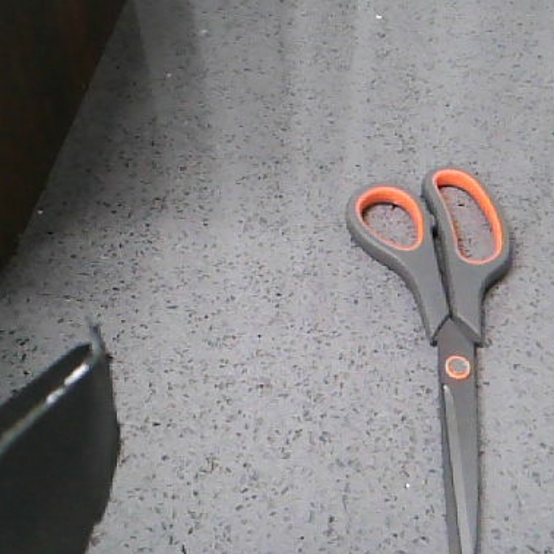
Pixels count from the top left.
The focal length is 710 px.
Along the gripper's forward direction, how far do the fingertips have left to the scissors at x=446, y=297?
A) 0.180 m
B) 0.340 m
A
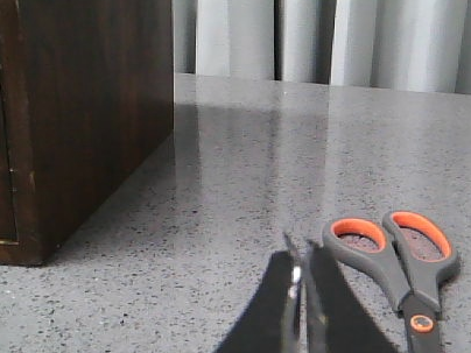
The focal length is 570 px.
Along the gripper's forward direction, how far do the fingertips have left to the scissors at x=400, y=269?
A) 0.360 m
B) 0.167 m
B
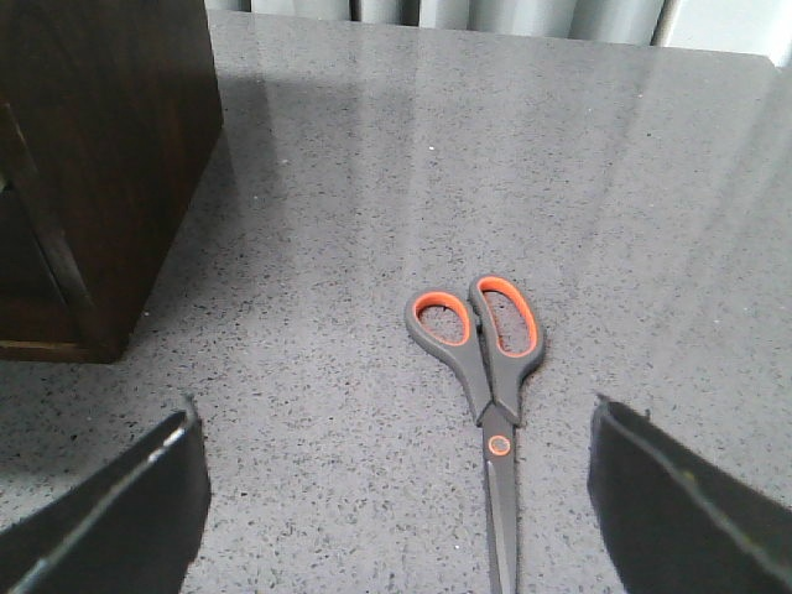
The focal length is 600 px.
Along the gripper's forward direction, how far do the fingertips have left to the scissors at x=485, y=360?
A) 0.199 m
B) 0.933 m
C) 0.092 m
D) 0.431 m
A
